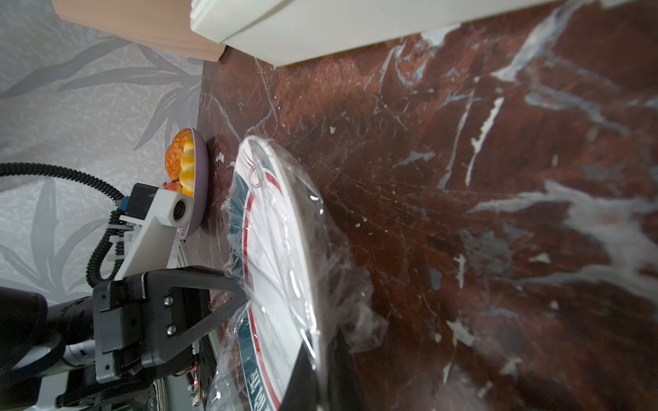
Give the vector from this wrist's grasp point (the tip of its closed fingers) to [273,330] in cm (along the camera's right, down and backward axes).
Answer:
(-3.2, 2.5, -5.7)

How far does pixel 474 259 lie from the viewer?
9.1 centimetres

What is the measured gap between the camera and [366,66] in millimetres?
139

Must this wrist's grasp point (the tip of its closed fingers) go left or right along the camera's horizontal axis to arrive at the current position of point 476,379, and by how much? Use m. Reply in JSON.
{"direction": "right", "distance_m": 0.059}

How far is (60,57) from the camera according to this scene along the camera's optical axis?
1.411ft

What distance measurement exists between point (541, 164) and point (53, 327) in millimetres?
335

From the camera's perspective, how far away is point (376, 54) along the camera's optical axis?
0.437ft

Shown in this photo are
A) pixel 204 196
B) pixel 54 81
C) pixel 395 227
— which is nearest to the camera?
pixel 395 227

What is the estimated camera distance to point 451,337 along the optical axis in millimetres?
96

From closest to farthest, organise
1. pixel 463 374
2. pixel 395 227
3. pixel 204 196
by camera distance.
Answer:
pixel 463 374, pixel 395 227, pixel 204 196

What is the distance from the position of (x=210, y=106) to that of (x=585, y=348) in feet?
1.68

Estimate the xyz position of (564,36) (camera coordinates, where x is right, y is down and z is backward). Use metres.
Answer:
(0.078, -0.051, -0.074)

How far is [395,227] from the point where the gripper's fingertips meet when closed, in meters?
0.06

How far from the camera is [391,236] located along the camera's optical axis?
0.12 m

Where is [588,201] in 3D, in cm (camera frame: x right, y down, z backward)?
(8.0, -0.1, -6.9)

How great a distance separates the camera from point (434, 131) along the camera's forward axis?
105 mm

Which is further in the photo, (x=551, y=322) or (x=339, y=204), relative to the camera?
(x=339, y=204)

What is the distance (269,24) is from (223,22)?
3.3 centimetres

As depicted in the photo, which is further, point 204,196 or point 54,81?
point 54,81

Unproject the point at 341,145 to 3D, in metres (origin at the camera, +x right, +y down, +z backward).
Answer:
(0.013, -0.038, -0.153)

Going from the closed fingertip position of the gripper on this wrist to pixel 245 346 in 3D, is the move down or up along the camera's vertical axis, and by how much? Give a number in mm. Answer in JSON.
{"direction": "down", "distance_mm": 56}

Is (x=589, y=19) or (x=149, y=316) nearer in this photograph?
(x=589, y=19)

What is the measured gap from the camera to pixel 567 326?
0.07 metres

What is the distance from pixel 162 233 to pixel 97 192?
0.45 m

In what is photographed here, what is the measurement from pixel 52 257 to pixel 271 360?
64.8 cm

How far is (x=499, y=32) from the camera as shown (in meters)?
0.09

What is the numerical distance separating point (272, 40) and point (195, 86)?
512 millimetres
